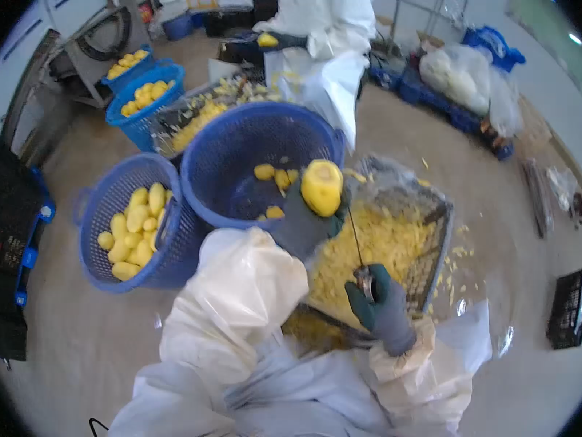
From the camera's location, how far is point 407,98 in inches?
41.44

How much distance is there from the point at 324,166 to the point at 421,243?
1.739 ft

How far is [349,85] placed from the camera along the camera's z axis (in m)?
0.504

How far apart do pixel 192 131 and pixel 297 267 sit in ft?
2.993

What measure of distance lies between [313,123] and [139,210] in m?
0.656

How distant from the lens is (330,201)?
31.7 cm

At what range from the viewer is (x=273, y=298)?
312 millimetres

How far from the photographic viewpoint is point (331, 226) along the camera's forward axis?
1.159 ft

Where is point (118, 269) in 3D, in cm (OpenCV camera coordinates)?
(-56.2, 16.2, 55.2)

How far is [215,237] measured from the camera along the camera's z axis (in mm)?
378

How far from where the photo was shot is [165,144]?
2.545 ft

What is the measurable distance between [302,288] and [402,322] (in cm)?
16.3

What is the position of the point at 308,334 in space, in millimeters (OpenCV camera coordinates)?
(54, 358, 624)

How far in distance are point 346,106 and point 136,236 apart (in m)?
0.758

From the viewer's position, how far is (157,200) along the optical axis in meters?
0.694

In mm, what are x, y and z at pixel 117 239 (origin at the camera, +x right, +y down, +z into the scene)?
(-587, 68, 583)

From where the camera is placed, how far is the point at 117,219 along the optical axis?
64.2cm

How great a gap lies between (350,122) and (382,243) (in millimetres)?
439
